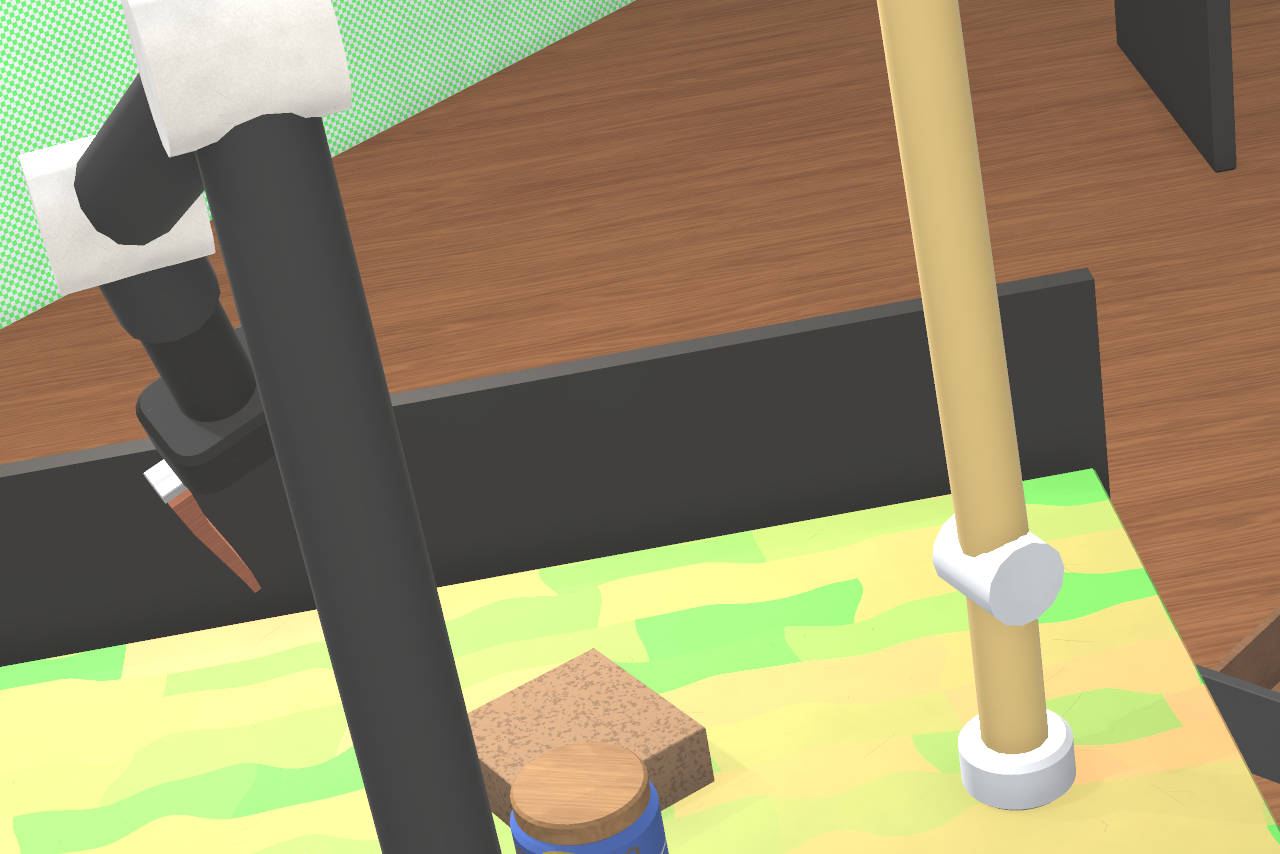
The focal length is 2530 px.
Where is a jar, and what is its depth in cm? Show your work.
Pixel: (586, 803)
Opposite edges: (510, 798), (657, 798)
Apparent size = 657 - 510 = 147 px
Physical size ≈ 8.2 cm
Distance = focal length · physical size / apparent size = 2530 · 8.2 / 147 = 141.1 cm
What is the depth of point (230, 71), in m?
0.90
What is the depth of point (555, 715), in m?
1.65
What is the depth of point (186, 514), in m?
1.24
